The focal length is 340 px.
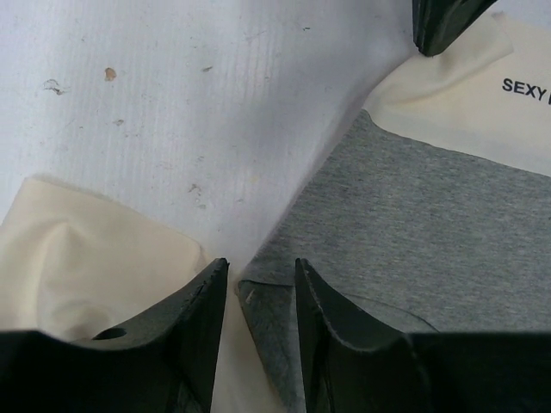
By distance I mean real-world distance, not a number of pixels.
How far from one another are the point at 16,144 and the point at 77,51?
0.174 ft

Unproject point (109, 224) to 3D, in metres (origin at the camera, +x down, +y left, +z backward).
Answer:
(0.007, 0.082, -0.160)

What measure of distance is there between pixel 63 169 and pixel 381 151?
155 millimetres

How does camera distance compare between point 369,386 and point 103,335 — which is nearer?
point 369,386

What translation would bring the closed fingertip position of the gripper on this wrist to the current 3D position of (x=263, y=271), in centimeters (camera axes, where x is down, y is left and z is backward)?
(0.6, 0.1, -1.5)

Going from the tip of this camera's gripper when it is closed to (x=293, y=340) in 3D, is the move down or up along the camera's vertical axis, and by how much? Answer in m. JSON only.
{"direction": "down", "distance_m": 0.039}

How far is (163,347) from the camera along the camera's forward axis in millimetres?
63

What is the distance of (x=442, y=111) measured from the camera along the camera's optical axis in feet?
0.55

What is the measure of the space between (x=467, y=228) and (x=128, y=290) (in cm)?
16.9

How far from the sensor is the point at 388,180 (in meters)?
0.17

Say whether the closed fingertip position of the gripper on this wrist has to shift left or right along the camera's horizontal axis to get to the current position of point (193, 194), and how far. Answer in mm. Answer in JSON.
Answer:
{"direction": "left", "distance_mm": 34}

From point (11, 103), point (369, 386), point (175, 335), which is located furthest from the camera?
point (11, 103)

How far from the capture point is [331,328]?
77 mm

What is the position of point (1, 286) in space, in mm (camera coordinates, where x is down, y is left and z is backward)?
(36, 133, -157)

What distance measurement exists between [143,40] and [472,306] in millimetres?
209

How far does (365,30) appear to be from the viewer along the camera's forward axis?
167 millimetres

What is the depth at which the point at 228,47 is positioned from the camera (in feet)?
0.54

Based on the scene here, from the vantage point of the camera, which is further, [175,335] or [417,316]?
[417,316]

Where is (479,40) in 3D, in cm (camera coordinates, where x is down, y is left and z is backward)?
(-8.6, -10.2, -17.0)

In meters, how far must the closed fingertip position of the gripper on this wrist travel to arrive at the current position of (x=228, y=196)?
0.04

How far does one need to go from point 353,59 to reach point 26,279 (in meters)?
0.19

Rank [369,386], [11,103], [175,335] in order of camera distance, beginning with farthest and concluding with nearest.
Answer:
[11,103] → [175,335] → [369,386]

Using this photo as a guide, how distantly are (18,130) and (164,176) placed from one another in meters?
0.07

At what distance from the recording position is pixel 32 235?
0.16 metres

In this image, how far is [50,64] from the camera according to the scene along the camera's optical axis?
0.16 meters

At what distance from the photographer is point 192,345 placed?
0.08 meters
